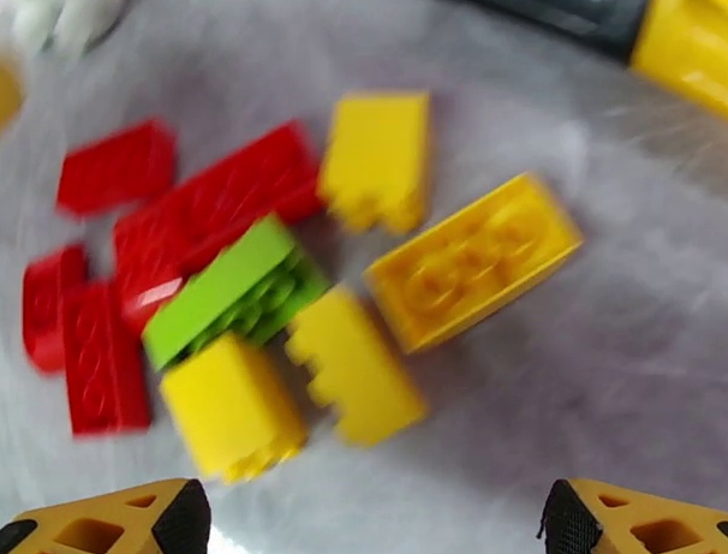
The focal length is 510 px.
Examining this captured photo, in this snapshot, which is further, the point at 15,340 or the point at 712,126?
the point at 15,340

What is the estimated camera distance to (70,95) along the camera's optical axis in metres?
0.274

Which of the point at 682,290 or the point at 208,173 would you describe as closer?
the point at 682,290

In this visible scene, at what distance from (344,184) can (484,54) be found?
98 millimetres

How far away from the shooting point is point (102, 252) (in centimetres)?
22.9

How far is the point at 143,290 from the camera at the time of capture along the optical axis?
7.57 inches

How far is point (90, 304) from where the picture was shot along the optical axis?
0.197m

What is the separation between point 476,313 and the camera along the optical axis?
0.523 ft

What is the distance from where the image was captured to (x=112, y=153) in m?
0.214

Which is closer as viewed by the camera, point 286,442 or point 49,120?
point 286,442

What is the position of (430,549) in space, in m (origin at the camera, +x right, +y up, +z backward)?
(0.023, -0.097, -0.160)

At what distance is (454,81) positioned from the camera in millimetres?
206

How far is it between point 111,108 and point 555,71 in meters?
0.240

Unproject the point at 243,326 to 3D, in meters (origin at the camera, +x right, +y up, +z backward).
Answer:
(-0.044, -0.018, -0.181)

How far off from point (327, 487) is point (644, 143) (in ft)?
0.601

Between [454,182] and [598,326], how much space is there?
0.078 meters

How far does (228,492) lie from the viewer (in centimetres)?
18.3

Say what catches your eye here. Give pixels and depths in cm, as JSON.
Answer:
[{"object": "yellow bin", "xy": [720, 83], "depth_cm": 13.9}, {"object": "green brick", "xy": [233, 292], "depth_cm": 16.9}]
